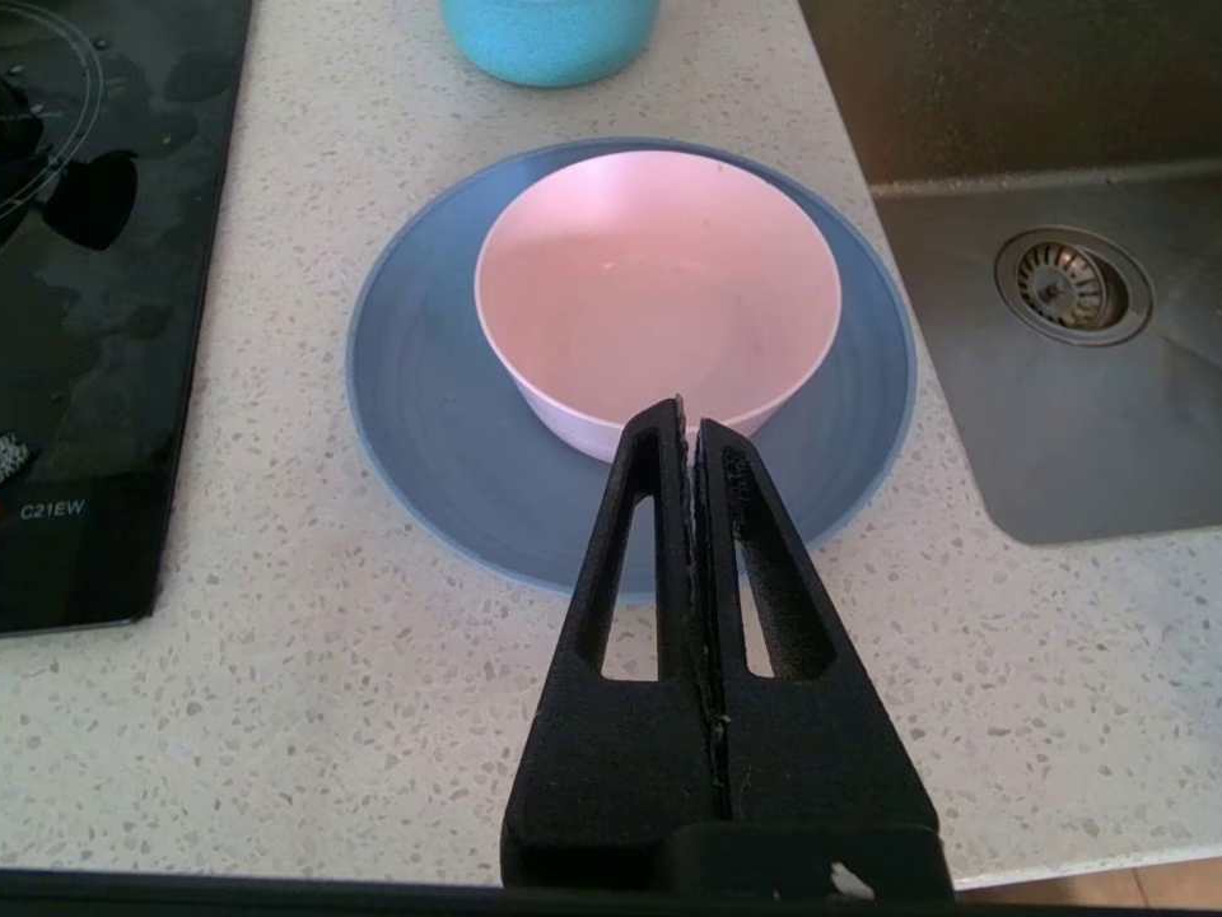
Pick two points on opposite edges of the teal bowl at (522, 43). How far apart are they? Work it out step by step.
Actual size ≈ 9.1 cm
Edge pixels: (455, 43), (647, 43)
Size in pixels = 647 - 455 = 192 px
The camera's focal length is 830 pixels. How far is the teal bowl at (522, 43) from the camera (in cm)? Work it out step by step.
Depth = focal length × actual size / size in pixels = 830 × 9.1 / 192 = 39.3 cm
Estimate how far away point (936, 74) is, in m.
0.59
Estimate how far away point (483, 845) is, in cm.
24.0
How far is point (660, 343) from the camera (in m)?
0.31
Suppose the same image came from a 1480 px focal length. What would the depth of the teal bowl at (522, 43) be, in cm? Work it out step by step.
Depth = focal length × actual size / size in pixels = 1480 × 9.1 / 192 = 70.1 cm
